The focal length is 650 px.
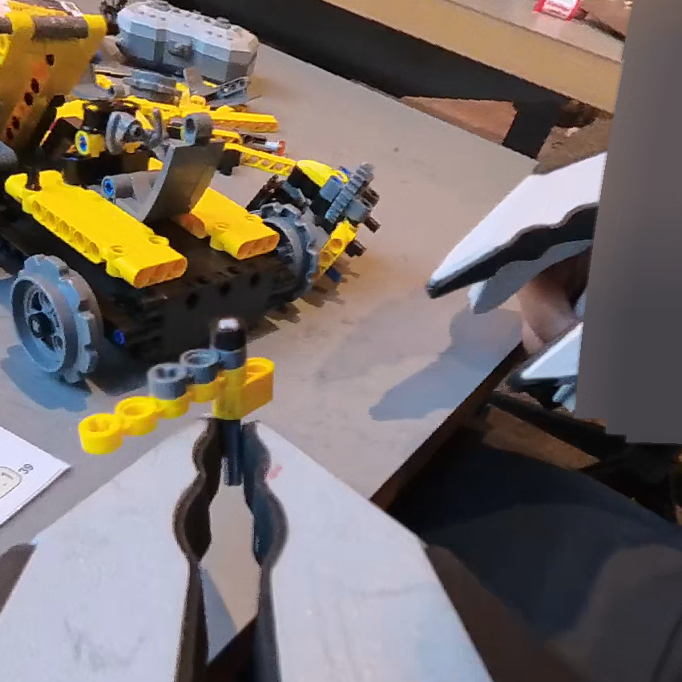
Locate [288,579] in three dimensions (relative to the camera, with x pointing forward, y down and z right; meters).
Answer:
(0.084, 0.033, -0.008)

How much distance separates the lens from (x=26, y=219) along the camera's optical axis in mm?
249

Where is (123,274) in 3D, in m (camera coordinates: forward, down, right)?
(0.209, -0.020, -0.072)

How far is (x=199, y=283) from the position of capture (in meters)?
0.230

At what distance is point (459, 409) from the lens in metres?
0.276

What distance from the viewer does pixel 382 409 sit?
25.4 centimetres

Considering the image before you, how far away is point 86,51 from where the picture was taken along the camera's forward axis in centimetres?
26.9

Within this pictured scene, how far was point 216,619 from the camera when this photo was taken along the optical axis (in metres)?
0.151

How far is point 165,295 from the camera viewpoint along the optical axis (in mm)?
213

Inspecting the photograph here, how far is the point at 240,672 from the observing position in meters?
0.156

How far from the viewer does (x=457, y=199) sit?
1.600 ft

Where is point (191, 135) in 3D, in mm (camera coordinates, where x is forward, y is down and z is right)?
(220, -62, -51)
